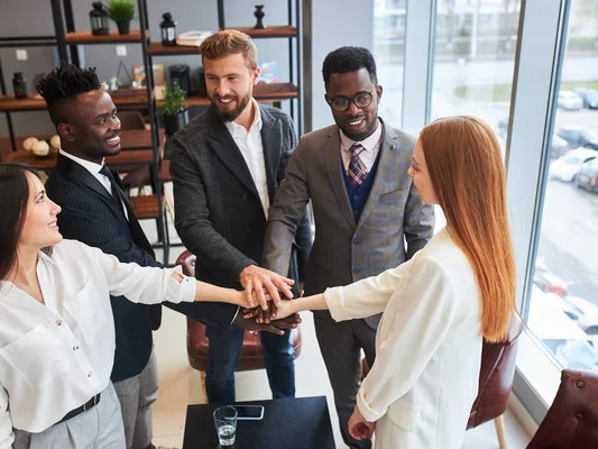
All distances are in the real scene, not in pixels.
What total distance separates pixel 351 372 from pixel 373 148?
35.6 inches

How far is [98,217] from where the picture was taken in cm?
200

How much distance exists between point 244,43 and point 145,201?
9.84ft

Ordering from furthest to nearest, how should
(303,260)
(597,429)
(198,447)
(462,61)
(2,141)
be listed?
(2,141), (462,61), (303,260), (198,447), (597,429)

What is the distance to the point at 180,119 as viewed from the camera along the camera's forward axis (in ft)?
16.5

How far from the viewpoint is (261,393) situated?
329 centimetres

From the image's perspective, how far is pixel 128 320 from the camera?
2120 millimetres

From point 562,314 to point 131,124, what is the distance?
3794 mm

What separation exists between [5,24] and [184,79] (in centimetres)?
276

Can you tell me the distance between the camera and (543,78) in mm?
2595

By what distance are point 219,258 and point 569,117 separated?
1.68m

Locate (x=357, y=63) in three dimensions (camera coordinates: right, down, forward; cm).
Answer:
(19, -53, 199)

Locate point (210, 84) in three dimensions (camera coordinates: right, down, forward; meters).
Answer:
(-0.33, -0.52, 2.22)

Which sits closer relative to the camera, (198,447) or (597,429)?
(597,429)

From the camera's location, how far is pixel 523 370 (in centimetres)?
301

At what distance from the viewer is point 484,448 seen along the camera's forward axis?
9.22 ft

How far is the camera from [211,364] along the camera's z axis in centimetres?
260

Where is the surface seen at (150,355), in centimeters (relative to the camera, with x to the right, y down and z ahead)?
(-56, 50, 230)

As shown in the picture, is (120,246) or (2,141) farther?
(2,141)

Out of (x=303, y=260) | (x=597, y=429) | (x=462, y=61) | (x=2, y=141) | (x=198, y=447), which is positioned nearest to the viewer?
(x=597, y=429)

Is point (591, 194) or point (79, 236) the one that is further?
point (591, 194)

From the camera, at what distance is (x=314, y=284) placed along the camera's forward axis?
234cm

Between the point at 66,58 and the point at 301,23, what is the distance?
173cm
